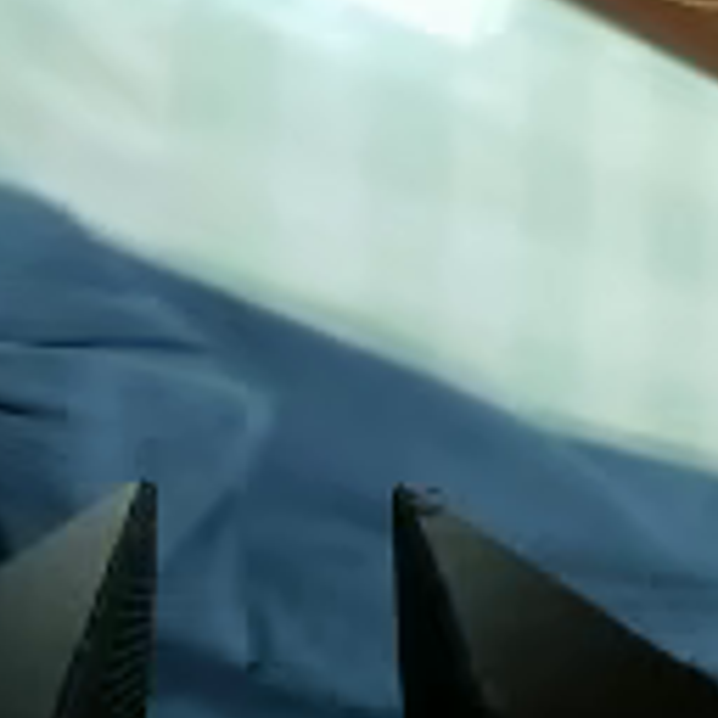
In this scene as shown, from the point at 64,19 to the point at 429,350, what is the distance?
16.0cm

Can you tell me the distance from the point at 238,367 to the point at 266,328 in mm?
16

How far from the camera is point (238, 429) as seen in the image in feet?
1.27

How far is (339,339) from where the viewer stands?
0.42m

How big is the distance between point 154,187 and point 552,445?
0.18m

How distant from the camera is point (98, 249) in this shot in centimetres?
36.0

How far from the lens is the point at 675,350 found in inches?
21.04

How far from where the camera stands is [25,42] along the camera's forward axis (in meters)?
0.35

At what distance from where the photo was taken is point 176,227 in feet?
1.24

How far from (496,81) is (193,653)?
0.740 ft

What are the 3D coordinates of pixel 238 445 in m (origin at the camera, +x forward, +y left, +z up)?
(0.387, 0.035, -0.025)

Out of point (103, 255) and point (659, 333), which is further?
point (659, 333)

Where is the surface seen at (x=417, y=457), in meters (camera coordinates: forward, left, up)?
(0.436, -0.019, -0.032)

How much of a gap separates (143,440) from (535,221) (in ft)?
0.60

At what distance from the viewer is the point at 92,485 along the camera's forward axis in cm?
35.1

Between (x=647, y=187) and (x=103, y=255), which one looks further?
(x=647, y=187)

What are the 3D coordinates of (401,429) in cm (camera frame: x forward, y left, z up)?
(43.1, -1.3, -2.2)

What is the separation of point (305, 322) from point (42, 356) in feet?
0.30

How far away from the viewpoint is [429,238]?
44.6 centimetres

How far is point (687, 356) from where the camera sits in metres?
0.54
